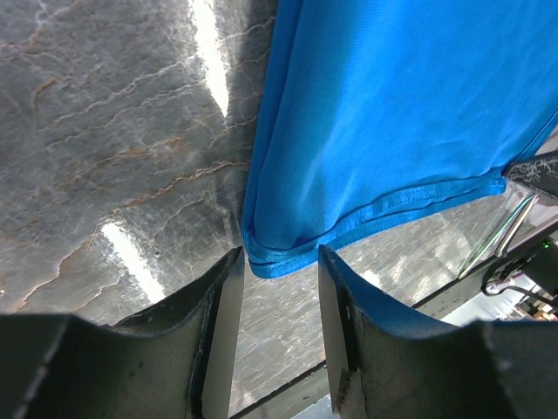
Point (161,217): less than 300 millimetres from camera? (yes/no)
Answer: Yes
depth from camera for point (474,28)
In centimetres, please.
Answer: 15.1 centimetres
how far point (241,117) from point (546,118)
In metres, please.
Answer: 0.234 metres
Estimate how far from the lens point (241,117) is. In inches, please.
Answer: 4.6 inches
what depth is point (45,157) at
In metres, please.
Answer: 0.093 metres
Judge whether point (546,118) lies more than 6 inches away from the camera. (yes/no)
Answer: Yes
